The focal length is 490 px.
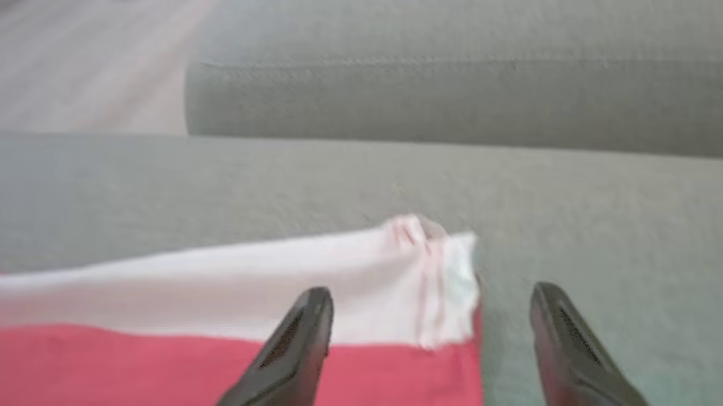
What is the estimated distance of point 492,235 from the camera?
0.181 m

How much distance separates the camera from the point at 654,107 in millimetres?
328

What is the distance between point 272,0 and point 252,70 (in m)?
0.074

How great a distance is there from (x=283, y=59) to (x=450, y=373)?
1.077 ft

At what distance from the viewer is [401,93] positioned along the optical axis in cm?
38.1

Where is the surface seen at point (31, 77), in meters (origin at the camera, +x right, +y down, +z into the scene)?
(-0.808, -0.305, 1.349)

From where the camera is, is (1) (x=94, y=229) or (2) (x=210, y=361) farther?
(1) (x=94, y=229)

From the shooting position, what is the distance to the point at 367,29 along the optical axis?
0.396 meters

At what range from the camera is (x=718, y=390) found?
0.119 m

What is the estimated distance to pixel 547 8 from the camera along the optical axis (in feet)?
1.182

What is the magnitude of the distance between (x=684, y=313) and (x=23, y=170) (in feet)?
1.026

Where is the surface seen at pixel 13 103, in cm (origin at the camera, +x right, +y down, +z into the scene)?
(-80.2, -22.6, 126.5)

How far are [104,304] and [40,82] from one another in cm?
137.1

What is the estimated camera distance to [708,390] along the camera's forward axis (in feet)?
0.391

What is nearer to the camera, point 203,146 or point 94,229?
point 94,229

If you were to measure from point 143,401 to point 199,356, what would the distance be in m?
0.020

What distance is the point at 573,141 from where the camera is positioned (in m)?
0.350

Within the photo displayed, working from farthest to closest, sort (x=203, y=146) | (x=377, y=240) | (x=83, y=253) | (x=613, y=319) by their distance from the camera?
(x=203, y=146) > (x=83, y=253) > (x=377, y=240) > (x=613, y=319)

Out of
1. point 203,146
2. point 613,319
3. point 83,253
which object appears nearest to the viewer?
point 613,319

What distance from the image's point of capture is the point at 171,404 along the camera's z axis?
0.146 meters

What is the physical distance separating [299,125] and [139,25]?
1255mm

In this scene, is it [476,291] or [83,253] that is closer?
[476,291]

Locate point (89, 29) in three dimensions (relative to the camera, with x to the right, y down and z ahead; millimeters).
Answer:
(-745, -475, 1515)
